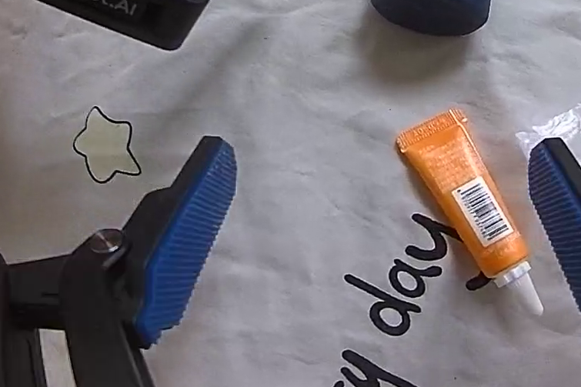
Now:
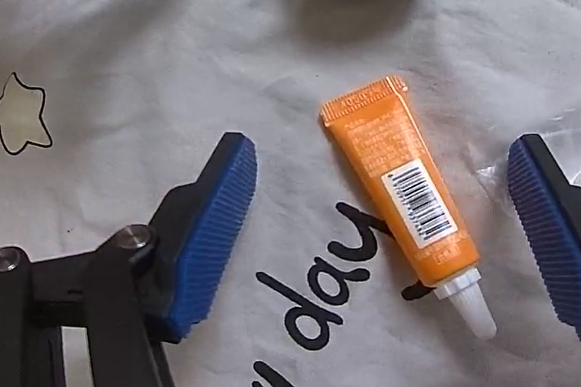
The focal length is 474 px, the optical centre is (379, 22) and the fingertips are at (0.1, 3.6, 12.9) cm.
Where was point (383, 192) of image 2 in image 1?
[453, 205]
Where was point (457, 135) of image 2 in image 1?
[509, 156]
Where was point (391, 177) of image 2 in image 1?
[459, 192]
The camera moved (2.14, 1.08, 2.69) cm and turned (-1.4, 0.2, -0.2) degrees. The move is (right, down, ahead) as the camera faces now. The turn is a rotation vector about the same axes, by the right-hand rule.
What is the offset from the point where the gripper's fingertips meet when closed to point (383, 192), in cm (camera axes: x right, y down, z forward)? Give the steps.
Same point in image 1: (453, 205)
Lens distortion: large, but it mostly cancels out here
Corrected for the turn = (453, 205) rotated by (1.4, -0.2, 0.2) degrees = (450, 192)
Shift in x = 450 - 383 = 67 px
Pixels from centre = 450 - 379 = 71 px
Depth = (focal length · move right - pixels from centre · move ahead) / shift = (474 · 2.14 - 71 · 2.69) / 67 = (1014.36 - 190.99) / 67 = 823.37 / 67 = 12.3 cm
Right of the camera ≈ 0.1 cm
Down from the camera ≈ 4.6 cm
From the fingertips = (right, down, depth) - fingertips = (0.1, 4.6, 12.3) - (0.1, 3.6, 12.9) = (0.0, 1.0, -0.6) cm
Between the fingers? yes
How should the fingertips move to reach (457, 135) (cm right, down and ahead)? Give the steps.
Same point in image 1: (509, 156)
Lens distortion: too large to triangulate
Depth by eye ≈ 12.5 cm
Right of the camera = (x - centre x) · depth / focal length = (457 - 379) · 12.5 / 474 = 2.1 cm
Down from the camera = (y - centre y) · depth / focal length = (135 - 22) · 12.5 / 474 = 3.0 cm
From the fingertips = (right, down, depth) - fingertips = (2.1, 3.0, 12.5) - (0.1, 3.6, 12.9) = (2.0, -0.6, -0.4) cm
Between the fingers? maybe
